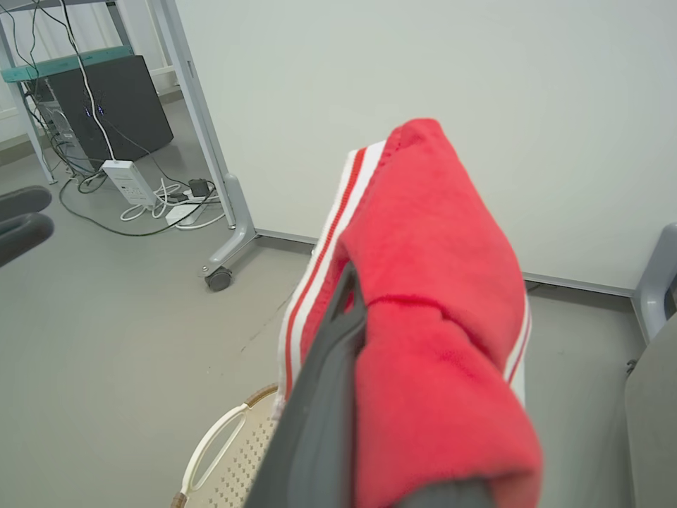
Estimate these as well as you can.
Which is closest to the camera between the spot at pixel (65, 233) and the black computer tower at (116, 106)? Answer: The spot at pixel (65, 233).
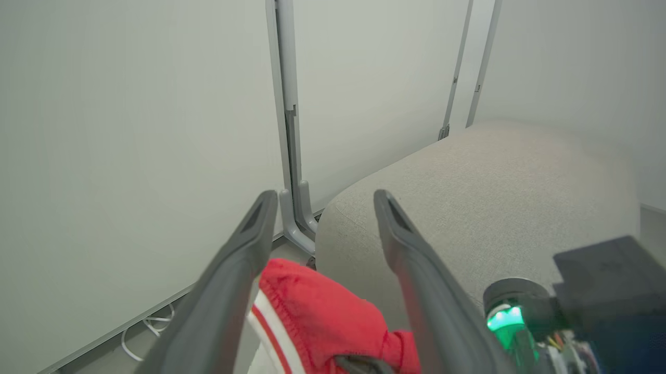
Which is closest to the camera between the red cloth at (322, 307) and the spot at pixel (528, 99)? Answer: The red cloth at (322, 307).
